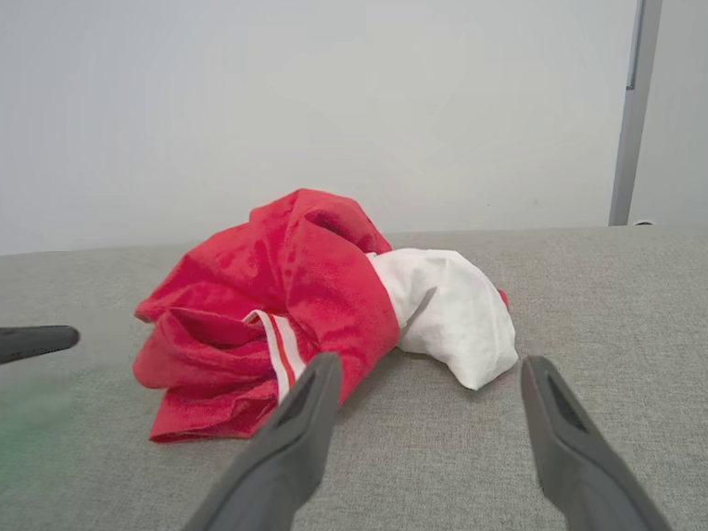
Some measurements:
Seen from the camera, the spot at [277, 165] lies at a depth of 0.678m.
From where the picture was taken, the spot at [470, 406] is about 0.232m away.
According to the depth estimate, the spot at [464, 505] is 0.188m from the camera.
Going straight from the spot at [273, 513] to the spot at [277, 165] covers 0.637m.
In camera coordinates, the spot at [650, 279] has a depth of 0.310m.
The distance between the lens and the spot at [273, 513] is 0.075m.
